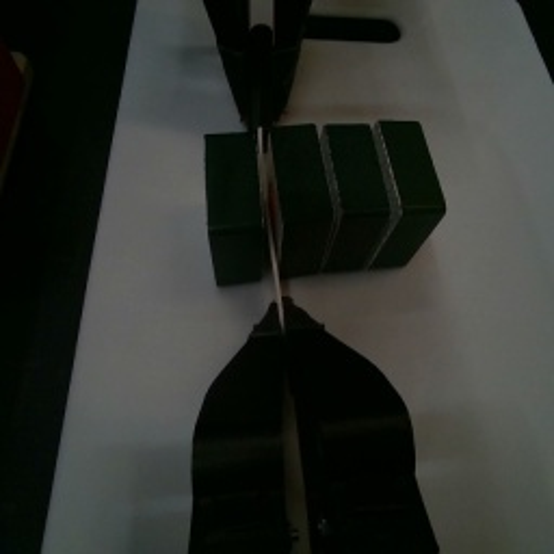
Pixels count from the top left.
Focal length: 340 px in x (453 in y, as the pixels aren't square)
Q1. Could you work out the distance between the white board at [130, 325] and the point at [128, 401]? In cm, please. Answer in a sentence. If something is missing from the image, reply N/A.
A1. Taking depth into account, the white board at [130, 325] and the point at [128, 401] are 2.6 cm apart.

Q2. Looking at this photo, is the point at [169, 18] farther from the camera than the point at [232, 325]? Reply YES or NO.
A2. YES

